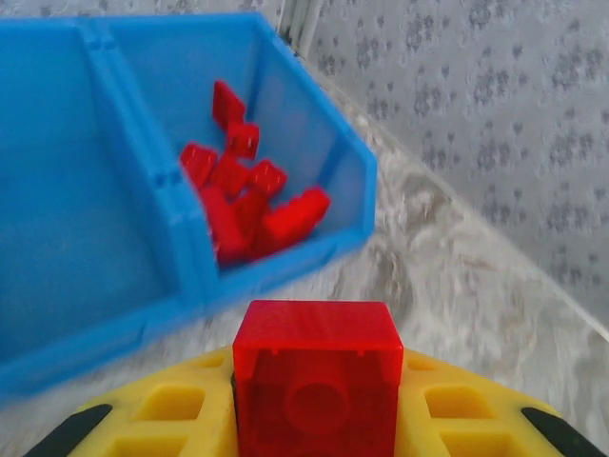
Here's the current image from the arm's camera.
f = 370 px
Work out how far the point at x=410, y=229 is from the camera's viewpoint. Use centimetres.
Answer: approximately 41.4 centimetres
From where this photo was taken, how far away is the point at x=20, y=390 (centimetres)?
Answer: approximately 20.6 centimetres
What's the spatial distance between the point at x=537, y=141 and the point at x=382, y=248 (centimetres)?
Answer: approximately 23.5 centimetres
Compute the depth of the point at x=382, y=248 in camera coordinates. Use centimetres.
Answer: approximately 38.9 centimetres
